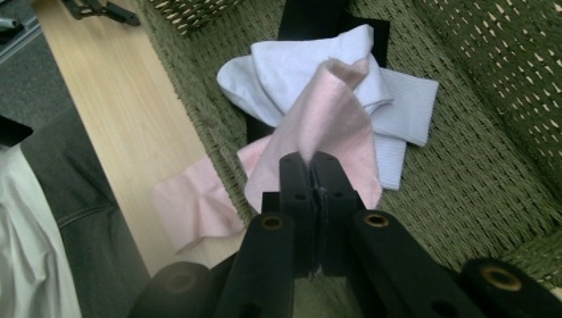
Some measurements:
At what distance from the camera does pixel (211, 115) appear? 0.269 metres
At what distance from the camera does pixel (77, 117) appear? 0.460 metres
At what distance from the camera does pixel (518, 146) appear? 0.279 metres
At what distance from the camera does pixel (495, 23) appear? 0.241 metres
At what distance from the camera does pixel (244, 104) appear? 0.298 metres
